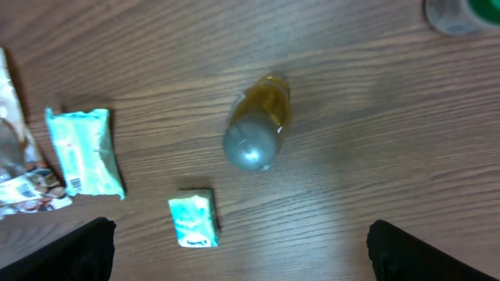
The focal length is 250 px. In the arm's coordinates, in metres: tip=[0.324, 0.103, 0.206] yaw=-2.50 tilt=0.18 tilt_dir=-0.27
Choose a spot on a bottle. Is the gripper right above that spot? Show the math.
Bottle: at (261, 116)
Going straight down, the gripper lands at: (269, 118)
Error right in the picture: about 0.000 m
Error up in the picture: about 0.032 m
Picture right, in the arm's axes = (cos(yaw), sin(yaw)) = (cos(-2.50), sin(-2.50)) = (-0.801, -0.598)
Picture up, in the arm's axes = (-sin(yaw), cos(yaw)) = (0.598, -0.801)
Move = error right * picture right + error up * picture up = 0.000 * (-0.801, -0.598) + 0.032 * (0.598, -0.801) = (0.019, -0.026) m
Goal = tip + move = (0.324, 0.103) + (0.019, -0.026) = (0.343, 0.077) m
Length of the move = sqrt(0.019^2 + (-0.026)^2) = 0.032 m
Lined up (within 0.02 m)? 0.032 >= 0.02, so no
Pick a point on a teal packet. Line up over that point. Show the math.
Teal packet: at (80, 133)
Going straight down, the gripper lands at: (269, 118)
Error right in the picture: about -0.227 m
Error up in the picture: about -0.021 m
Picture right, in the arm's axes = (cos(yaw), sin(yaw)) = (cos(-2.50), sin(-2.50)) = (-0.801, -0.598)
Picture up, in the arm's axes = (-sin(yaw), cos(yaw)) = (0.598, -0.801)
Move = error right * picture right + error up * picture up = -0.227 * (-0.801, -0.598) + (-0.021) * (0.598, -0.801) = (0.169, 0.153) m
Goal = tip + move = (0.324, 0.103) + (0.169, 0.153) = (0.493, 0.256) m
Length of the move = sqrt(0.169^2 + 0.153^2) = 0.228 m
Lined up already (within 0.02 m)? 0.228 >= 0.02, so no
